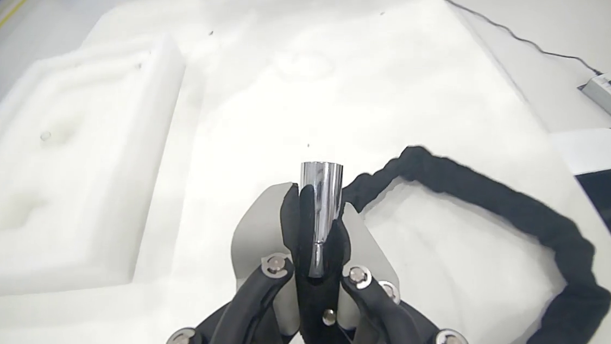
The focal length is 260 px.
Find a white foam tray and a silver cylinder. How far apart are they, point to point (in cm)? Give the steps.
White foam tray: pixel (77, 135), depth ≈ 24.5 cm
Silver cylinder: pixel (324, 176), depth ≈ 11.4 cm
Offset in the image plane ≈ 25.1 cm
Depth offset = 24.5 − 11.4 = 13.1 cm
Straight-line distance = √(offset in the image plane² + depth offset²) = √(25.1² + 13.1²) = 28.3 cm
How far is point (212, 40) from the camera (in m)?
0.37
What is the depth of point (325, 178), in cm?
11.4
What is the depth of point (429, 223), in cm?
20.4
